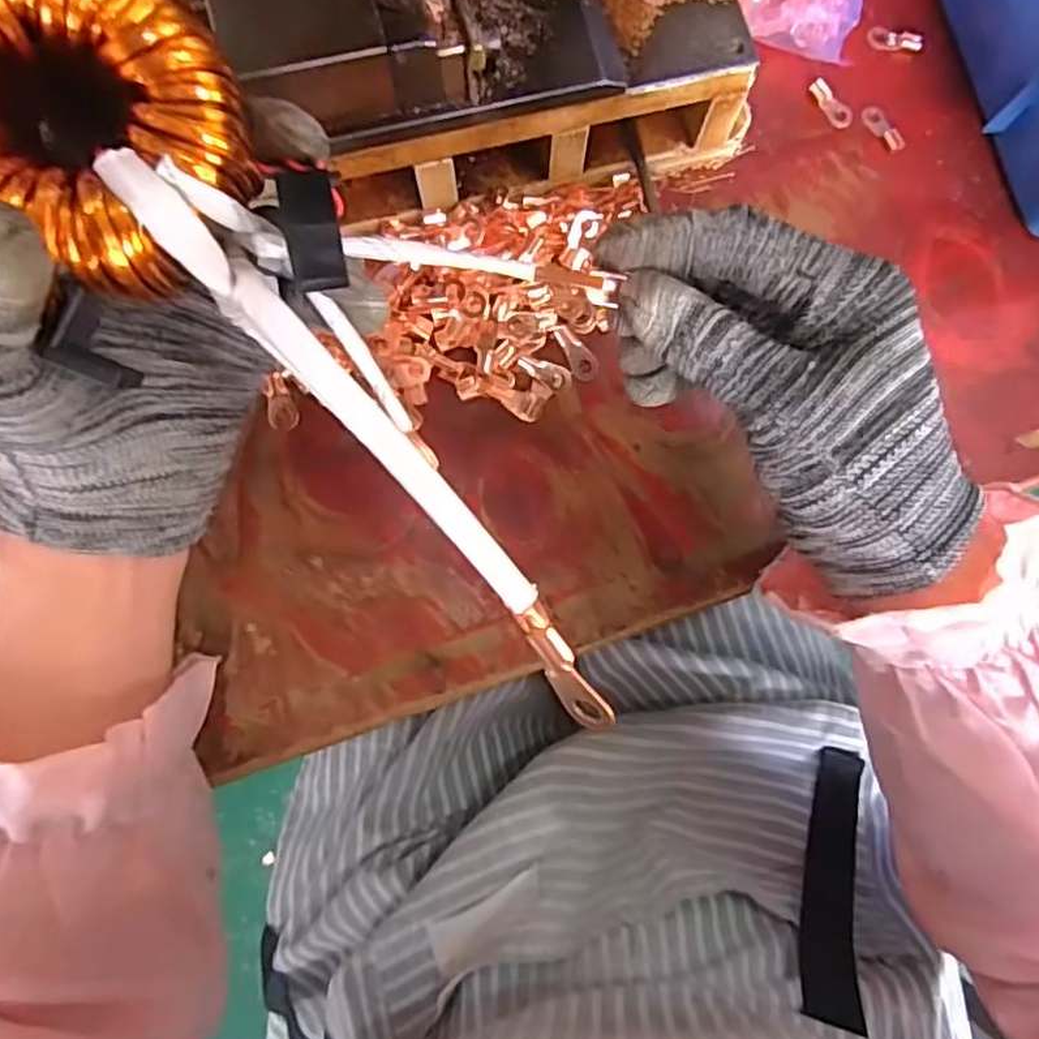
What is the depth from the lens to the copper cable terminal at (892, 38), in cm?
35.3
